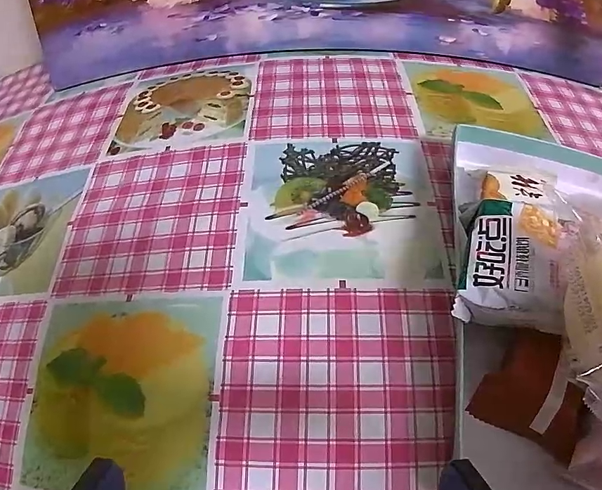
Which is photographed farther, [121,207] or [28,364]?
[121,207]

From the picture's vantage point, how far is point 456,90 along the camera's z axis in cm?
34.6

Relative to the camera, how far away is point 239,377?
0.21m

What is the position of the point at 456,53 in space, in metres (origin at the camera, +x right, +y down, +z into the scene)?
(0.150, -0.195, 0.378)

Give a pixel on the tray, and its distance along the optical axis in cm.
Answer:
[513,474], 16.6 cm

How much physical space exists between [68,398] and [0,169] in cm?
27.0

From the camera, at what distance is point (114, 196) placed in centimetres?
29.4

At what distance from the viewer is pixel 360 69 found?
367mm

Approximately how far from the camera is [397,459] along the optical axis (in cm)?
17.8

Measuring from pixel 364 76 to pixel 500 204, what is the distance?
206 millimetres

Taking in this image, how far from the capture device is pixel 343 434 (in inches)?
7.36

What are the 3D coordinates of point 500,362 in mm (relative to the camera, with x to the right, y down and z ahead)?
(104, 55, 199)

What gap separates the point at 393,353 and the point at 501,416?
0.06 m

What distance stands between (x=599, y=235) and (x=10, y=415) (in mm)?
320

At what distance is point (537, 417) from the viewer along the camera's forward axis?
0.17 meters

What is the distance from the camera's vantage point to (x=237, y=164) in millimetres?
300

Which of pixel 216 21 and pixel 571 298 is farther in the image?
pixel 216 21

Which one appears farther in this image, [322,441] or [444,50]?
[444,50]
